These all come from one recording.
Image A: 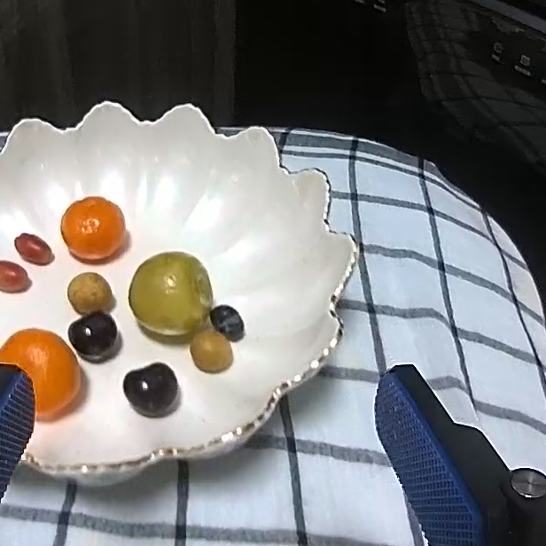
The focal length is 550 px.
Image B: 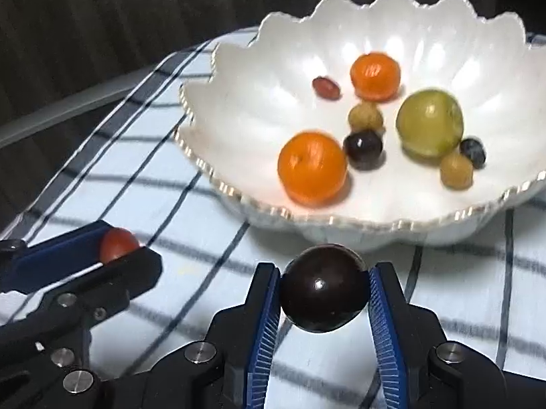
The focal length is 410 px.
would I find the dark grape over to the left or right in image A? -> left
